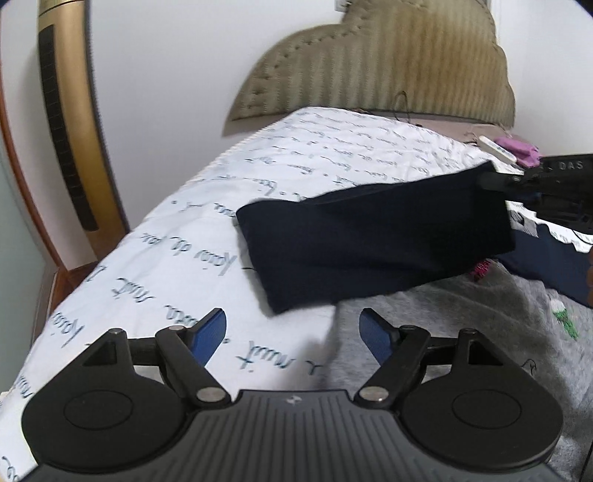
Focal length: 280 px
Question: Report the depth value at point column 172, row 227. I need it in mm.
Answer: approx. 278 millimetres

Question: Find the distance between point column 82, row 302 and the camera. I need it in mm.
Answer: approx. 186 millimetres

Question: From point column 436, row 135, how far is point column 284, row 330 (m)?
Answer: approx. 0.672 metres

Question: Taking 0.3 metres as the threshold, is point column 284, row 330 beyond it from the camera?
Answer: no

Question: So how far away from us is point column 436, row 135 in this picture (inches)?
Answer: approx. 24.4 inches

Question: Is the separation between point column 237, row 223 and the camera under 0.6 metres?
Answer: yes

